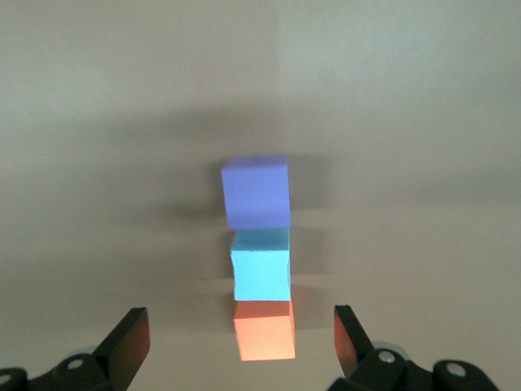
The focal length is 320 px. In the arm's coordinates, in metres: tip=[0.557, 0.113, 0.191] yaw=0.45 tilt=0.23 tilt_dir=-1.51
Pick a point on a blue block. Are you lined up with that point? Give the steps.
Blue block: pixel (256, 185)
Spot straight below the gripper: (262, 213)
Offset right in the picture: about -0.005 m
Offset up in the picture: about 0.028 m
Picture right, in the arm's axes = (cos(yaw), sin(yaw)) = (cos(0.45), sin(0.45)) = (0.900, 0.435)
Picture up, in the arm's axes = (-sin(yaw), cos(yaw)) = (-0.435, 0.900)
Move = offset right * picture right + offset up * picture up = -0.005 * (0.900, 0.435) + 0.028 * (-0.435, 0.900) = (-0.017, 0.023) m
Goal = tip + move = (0.557, 0.113) + (-0.017, 0.023) = (0.540, 0.136) m
Distance to move = sqrt((-0.017)^2 + 0.023^2) = 0.029 m
Lined up (within 0.02 m)? 0.029 >= 0.02, so no
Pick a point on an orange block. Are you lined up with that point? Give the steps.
Orange block: pixel (264, 323)
Spot straight below the gripper: (262, 213)
Offset right in the picture: about 0.000 m
Offset up in the picture: about -0.131 m
Picture right, in the arm's axes = (cos(yaw), sin(yaw)) = (cos(0.45), sin(0.45)) = (0.900, 0.435)
Picture up, in the arm's axes = (-sin(yaw), cos(yaw)) = (-0.435, 0.900)
Move = offset right * picture right + offset up * picture up = 0.000 * (0.900, 0.435) + (-0.131) * (-0.435, 0.900) = (0.057, -0.118) m
Goal = tip + move = (0.557, 0.113) + (0.057, -0.118) = (0.614, -0.005) m
Distance to move = sqrt(0.057^2 + (-0.118)^2) = 0.131 m
Lined up (within 0.02 m)? 0.131 >= 0.02, so no
